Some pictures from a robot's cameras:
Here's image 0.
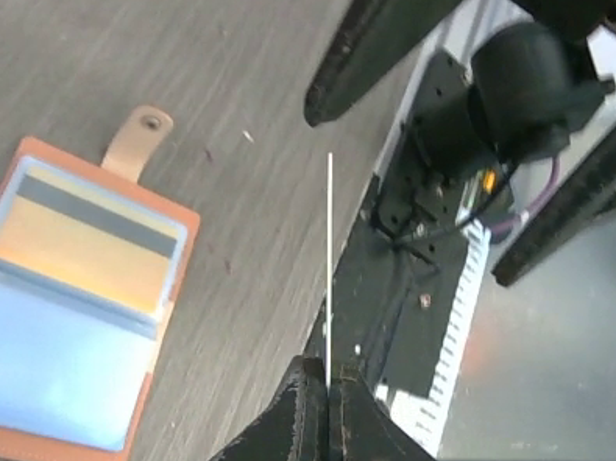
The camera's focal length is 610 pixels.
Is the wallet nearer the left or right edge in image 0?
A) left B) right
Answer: A) left
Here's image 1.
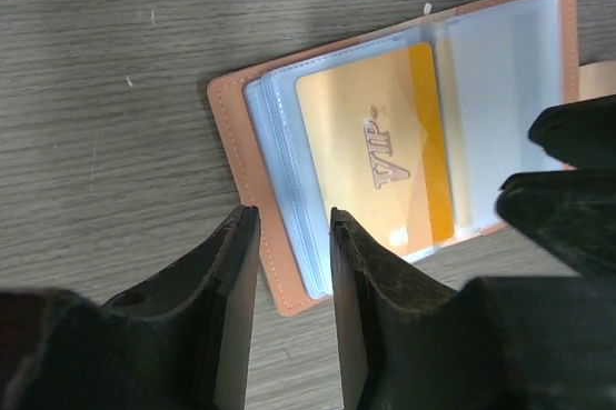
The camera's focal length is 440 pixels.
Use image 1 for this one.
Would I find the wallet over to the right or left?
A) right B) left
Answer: A) right
